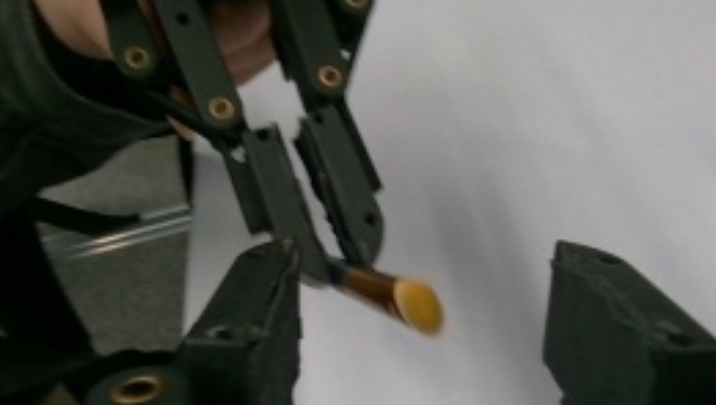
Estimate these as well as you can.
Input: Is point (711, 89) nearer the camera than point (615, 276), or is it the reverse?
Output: point (615, 276)
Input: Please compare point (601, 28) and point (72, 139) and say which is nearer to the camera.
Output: point (72, 139)
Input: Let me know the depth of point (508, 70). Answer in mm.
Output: 375
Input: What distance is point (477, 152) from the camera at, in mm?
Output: 332
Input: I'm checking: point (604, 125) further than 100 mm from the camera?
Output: yes
